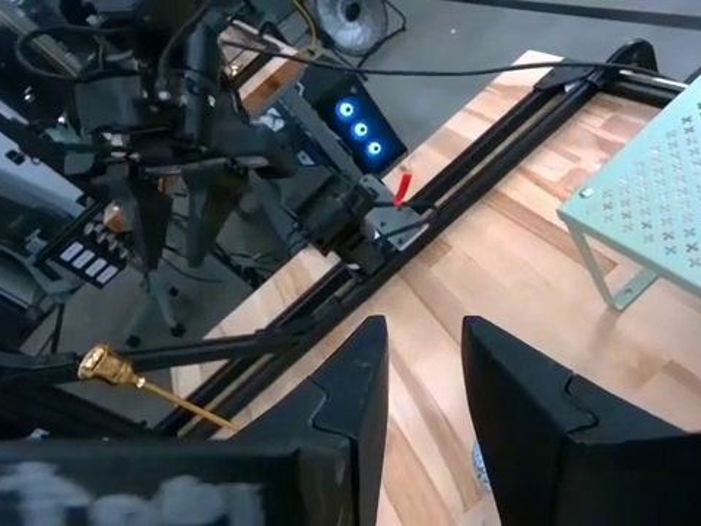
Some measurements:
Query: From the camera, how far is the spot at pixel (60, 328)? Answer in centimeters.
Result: 335.0
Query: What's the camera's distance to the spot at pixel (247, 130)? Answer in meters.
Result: 0.382
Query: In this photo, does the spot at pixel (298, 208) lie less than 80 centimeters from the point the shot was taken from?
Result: Yes
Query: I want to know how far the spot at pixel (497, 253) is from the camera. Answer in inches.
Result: 20.8
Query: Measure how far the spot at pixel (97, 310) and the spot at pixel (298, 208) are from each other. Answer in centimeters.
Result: 305.7
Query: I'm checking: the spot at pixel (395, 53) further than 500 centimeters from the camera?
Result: No
